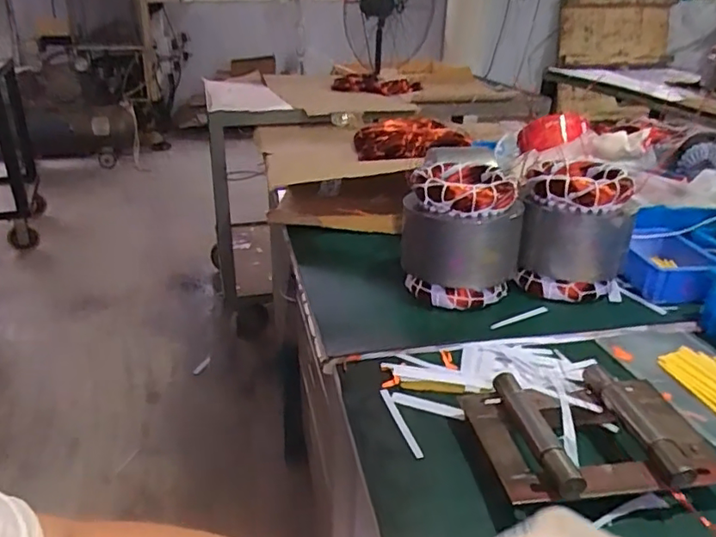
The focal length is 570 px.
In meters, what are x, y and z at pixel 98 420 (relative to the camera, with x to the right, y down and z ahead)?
(-0.879, 0.514, 1.885)

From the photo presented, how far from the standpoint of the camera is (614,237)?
77.8 cm

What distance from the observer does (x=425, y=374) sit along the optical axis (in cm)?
63.7

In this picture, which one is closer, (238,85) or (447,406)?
(447,406)

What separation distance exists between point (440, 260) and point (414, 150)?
2.109ft

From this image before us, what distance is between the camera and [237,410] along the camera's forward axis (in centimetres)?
174.3

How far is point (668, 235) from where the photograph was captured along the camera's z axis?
0.87 meters

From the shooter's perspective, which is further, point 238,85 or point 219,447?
point 238,85

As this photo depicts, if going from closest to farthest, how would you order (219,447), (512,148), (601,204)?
(601,204) < (512,148) < (219,447)

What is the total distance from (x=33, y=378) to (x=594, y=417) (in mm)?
2126

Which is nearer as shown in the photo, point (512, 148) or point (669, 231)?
point (669, 231)

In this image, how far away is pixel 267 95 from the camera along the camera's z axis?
2.14m

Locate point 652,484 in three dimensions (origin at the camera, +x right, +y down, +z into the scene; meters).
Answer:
(0.239, 0.175, 0.477)

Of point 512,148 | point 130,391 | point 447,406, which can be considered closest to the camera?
point 447,406

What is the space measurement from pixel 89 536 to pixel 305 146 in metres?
1.36

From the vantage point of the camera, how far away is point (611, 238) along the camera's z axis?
30.57 inches

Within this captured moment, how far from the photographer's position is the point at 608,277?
2.611 feet

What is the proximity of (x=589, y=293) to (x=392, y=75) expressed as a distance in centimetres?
169.7

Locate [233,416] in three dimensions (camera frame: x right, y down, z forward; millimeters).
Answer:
(-384, 454, 1736)

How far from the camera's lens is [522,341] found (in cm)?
69.7

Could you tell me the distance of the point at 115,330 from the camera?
2.23 metres

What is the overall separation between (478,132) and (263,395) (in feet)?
3.25

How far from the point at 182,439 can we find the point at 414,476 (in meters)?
1.37
